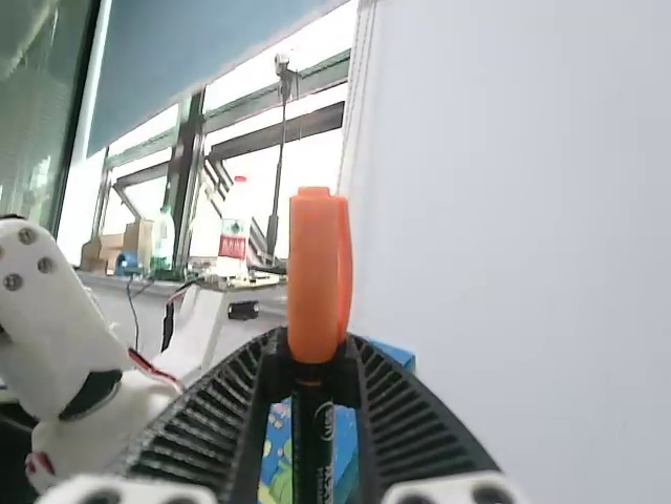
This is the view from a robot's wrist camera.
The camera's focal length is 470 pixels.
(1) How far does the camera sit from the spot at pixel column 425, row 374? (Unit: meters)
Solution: 0.61 m
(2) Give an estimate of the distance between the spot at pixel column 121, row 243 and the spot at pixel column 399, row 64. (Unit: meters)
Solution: 1.38 m
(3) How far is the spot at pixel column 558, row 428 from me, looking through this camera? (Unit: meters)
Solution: 0.49 m
